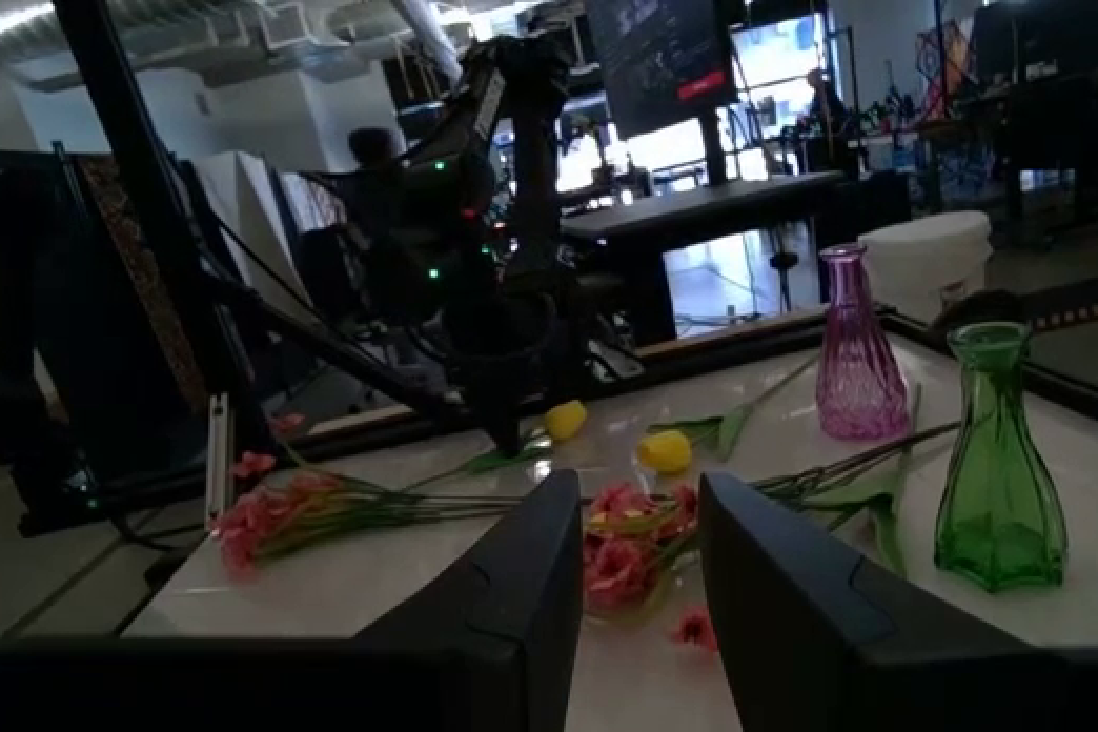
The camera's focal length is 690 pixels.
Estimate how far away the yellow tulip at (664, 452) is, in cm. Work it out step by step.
Actual span: about 4.1 cm
Opposite edges: (638, 452), (690, 452)
Apparent span = 690 - 638 = 52 px
Depth = focal length * actual span / apparent span = 690 * 4.1 / 52 = 54.4 cm
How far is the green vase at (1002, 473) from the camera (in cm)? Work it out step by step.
Actual span: about 13.5 cm
Opposite edges: (1002, 322), (1002, 590)
Apparent span = 590 - 322 = 268 px
Depth = focal length * actual span / apparent span = 690 * 13.5 / 268 = 34.8 cm
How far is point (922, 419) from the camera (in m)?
0.54
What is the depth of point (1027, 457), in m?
0.34
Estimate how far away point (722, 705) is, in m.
0.32
